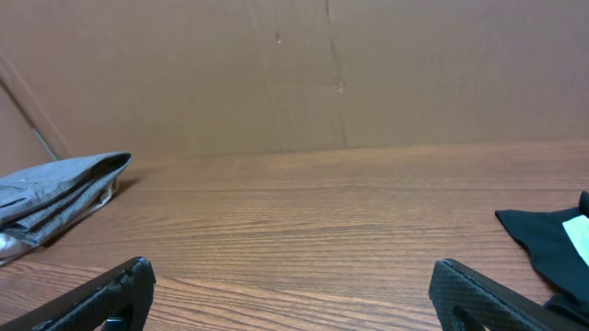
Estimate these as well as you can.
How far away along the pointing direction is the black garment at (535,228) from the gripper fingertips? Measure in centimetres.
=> 19.9 cm
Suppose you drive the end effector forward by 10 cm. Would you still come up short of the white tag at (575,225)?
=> yes
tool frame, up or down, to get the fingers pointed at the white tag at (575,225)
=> down
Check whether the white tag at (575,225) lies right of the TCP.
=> yes
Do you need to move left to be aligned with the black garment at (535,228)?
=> no
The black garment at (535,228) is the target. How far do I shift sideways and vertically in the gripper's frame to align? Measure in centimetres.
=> right by 26.8 cm / down by 13.0 cm
